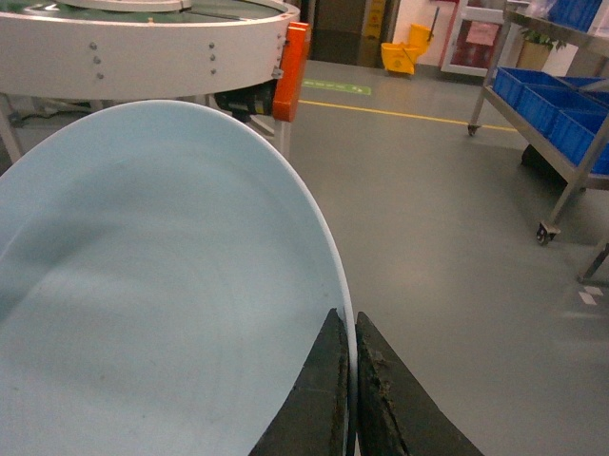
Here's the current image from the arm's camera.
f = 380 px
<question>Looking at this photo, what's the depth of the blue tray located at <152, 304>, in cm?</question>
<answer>Maybe 13 cm.</answer>
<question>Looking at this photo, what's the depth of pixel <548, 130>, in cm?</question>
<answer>It's about 201 cm away.</answer>
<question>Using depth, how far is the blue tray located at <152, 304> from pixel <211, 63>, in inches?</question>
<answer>About 56 in.</answer>
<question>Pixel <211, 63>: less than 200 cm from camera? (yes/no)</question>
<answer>Yes</answer>
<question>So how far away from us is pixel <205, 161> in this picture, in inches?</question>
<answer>Pixel <205, 161> sits about 5 in away.</answer>
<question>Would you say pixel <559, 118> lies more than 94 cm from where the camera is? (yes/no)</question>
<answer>Yes</answer>
